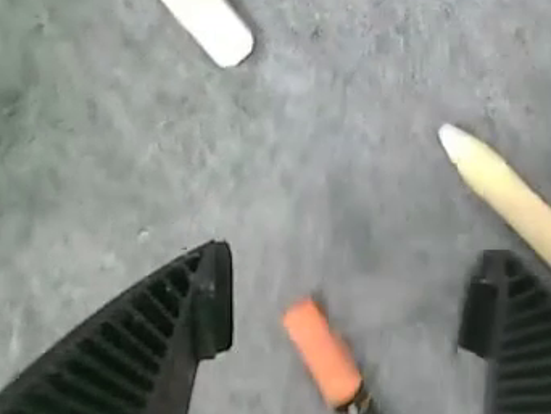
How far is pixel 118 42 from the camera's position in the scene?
0.182 meters

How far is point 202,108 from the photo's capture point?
187 mm

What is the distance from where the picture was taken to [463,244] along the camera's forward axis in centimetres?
19.9

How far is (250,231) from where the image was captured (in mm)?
190

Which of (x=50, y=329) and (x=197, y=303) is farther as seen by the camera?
(x=50, y=329)

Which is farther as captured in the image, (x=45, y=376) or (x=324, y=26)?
(x=324, y=26)

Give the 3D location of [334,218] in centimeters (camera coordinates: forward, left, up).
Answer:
(19.3, -1.6, -0.3)

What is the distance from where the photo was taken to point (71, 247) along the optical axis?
0.605 feet

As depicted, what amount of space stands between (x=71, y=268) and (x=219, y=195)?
0.041 metres

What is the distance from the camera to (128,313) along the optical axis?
0.357 feet

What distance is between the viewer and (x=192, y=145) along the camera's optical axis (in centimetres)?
18.7

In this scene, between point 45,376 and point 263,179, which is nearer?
point 45,376

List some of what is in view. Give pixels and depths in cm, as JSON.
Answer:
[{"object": "orange-capped black pen", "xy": [327, 347], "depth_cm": 18.8}]

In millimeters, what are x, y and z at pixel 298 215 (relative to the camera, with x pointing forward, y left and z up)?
(192, -6, -2)

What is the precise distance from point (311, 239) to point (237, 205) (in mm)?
22

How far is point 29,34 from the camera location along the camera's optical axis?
0.588ft

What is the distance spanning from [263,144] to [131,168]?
0.034m

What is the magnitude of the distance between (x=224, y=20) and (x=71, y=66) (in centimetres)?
4.0
